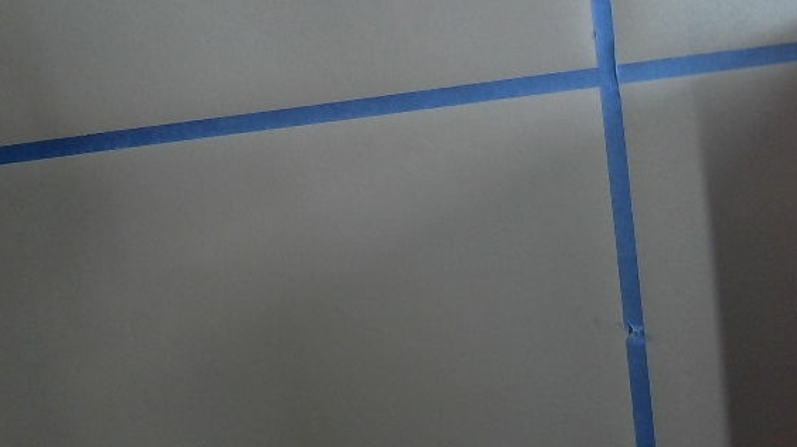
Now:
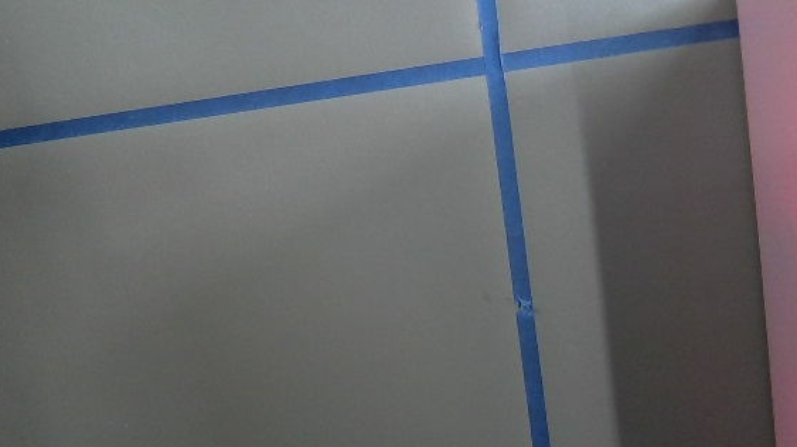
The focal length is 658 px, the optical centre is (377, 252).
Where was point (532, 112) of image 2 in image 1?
[649, 127]
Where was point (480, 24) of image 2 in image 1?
[595, 34]
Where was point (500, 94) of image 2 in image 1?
[614, 106]
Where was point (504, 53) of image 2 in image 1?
[620, 64]
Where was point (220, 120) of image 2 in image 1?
[315, 130]
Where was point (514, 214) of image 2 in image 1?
[626, 234]
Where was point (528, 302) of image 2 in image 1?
[640, 327]
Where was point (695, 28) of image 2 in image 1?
out of view
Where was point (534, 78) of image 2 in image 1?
[651, 91]
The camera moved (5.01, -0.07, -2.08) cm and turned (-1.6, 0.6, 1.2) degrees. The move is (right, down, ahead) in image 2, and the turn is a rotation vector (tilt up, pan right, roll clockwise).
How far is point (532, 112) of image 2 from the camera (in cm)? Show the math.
In image 1: (649, 127)
Lens distortion: small
Corrected for the turn = (649, 127) rotated by (1.6, -0.6, -1.2) degrees = (640, 103)
Disparity in x = 640 - 532 = 108 px
Pixels from centre = 640 - 377 = 263 px
Depth = (focal length × move right - pixels from centre × move ahead) / disparity = (658 × 5.01 - 263 × (-2.08)) / 108 = (3296.58 - (-547.04)) / 108 = 3843.62 / 108 = 35.6 cm
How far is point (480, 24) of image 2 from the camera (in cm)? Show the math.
In image 1: (595, 34)
Lens distortion: small
Corrected for the turn = (595, 34) rotated by (1.6, -0.6, -1.2) degrees = (585, 10)
Disparity in x = 585 - 480 = 105 px
Pixels from centre = 585 - 377 = 208 px
Depth = (focal length × move right - pixels from centre × move ahead) / disparity = (658 × 5.01 - 208 × (-2.08)) / 105 = (3296.58 - (-432.64)) / 105 = 3729.22 / 105 = 35.5 cm
